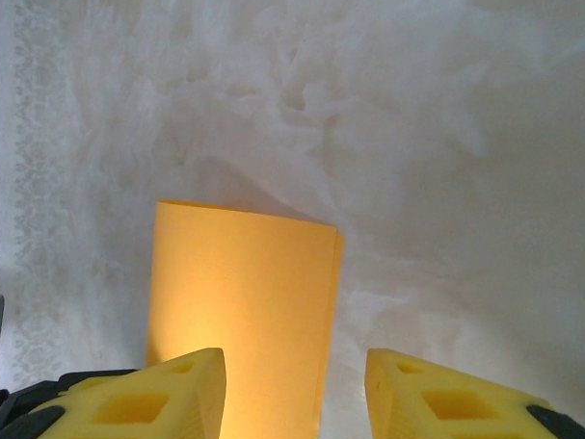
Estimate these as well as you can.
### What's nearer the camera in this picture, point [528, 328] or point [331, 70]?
Closer: point [528, 328]

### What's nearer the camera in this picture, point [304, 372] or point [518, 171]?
Closer: point [518, 171]

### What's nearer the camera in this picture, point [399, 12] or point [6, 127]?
Closer: point [399, 12]

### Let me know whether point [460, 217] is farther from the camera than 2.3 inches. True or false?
True.

